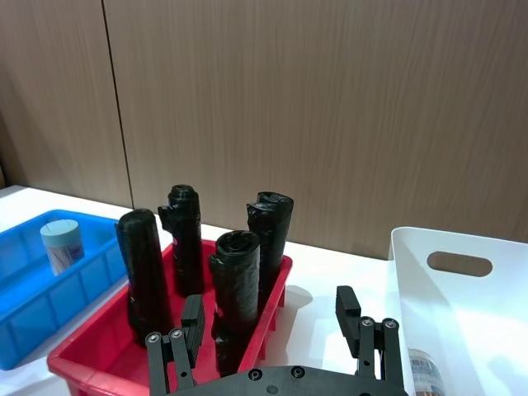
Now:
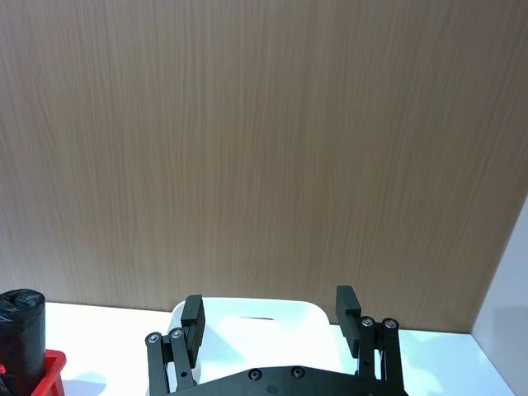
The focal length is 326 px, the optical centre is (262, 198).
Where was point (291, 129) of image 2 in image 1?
out of view
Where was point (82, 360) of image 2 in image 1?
hidden
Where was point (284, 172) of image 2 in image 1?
[512, 109]
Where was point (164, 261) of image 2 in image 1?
[358, 201]
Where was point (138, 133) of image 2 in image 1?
[358, 71]
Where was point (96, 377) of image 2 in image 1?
[302, 290]
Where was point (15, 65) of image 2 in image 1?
[261, 15]
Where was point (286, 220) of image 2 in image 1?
[503, 163]
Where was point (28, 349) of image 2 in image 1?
[279, 239]
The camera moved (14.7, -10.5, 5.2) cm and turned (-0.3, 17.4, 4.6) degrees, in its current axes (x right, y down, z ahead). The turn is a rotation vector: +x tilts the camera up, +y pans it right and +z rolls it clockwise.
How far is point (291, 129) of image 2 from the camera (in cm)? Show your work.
Match in image 1: out of view, so can't triangulate
Depth ≈ 42.5 cm
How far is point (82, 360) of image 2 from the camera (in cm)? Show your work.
Match in image 1: hidden, so can't triangulate
Depth ≈ 46.1 cm
